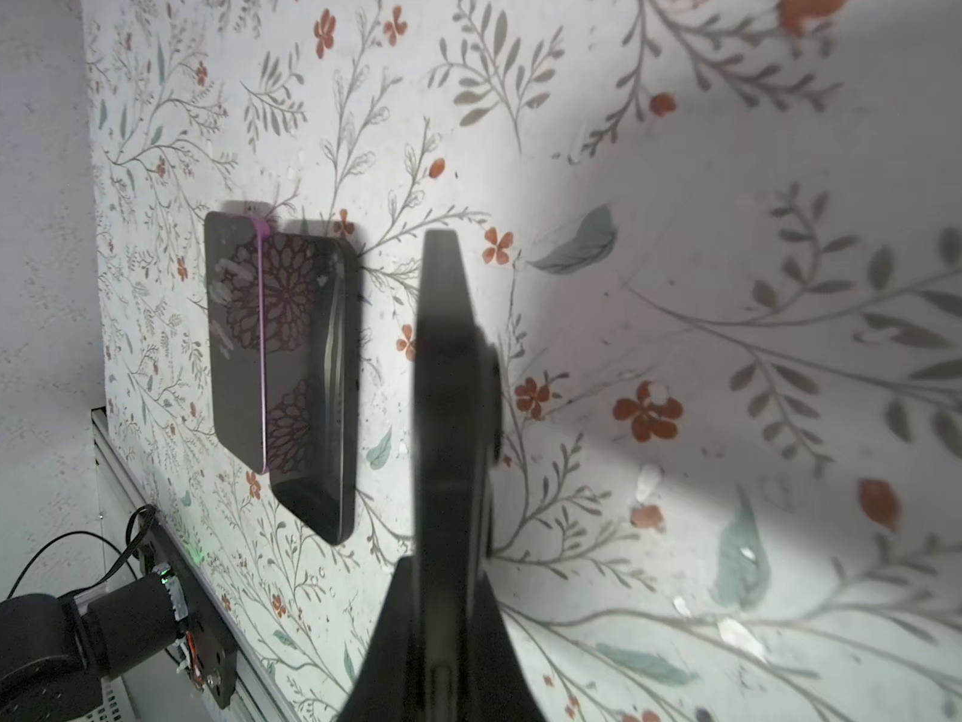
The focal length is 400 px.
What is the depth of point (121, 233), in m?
0.389
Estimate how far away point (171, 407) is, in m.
0.358
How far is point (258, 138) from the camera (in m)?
0.224
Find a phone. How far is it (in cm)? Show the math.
Location: (283, 281)
Edge pixels: (281, 233), (288, 508)
Apparent size = √((288 - 281)² + (508 - 233)²) = 275 px
Physical size ≈ 14.4 cm
Depth = focal length × physical size / apparent size = 400 × 14.4 / 275 = 20.9 cm
